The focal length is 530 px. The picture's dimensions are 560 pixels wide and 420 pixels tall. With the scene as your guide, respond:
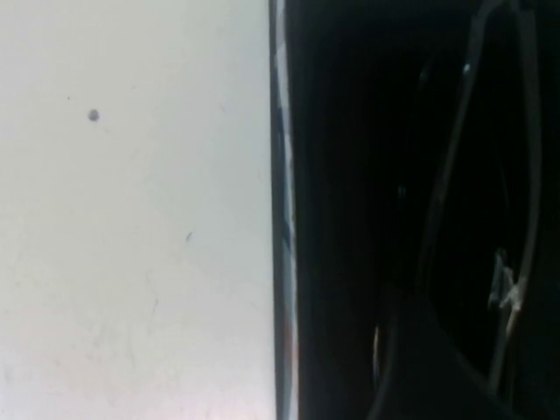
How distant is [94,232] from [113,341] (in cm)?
3.7

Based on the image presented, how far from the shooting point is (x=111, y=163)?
16.4 centimetres

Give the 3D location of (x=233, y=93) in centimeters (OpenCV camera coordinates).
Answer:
(-1.4, -3.9, 16.4)

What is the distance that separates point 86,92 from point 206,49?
0.125ft

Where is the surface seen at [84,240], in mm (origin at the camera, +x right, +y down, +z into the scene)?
(-61, 6, 168)

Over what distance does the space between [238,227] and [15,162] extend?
7.0 cm

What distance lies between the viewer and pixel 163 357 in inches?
6.99

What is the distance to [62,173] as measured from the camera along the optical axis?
0.537ft

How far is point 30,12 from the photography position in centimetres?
15.5

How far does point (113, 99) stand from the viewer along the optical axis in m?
0.161

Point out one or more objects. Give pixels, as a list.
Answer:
- glasses (486, 175)

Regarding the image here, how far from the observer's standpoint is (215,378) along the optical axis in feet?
0.591

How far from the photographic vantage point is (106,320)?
0.570ft

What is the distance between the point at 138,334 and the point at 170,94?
78 millimetres

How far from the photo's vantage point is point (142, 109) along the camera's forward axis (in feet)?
0.532
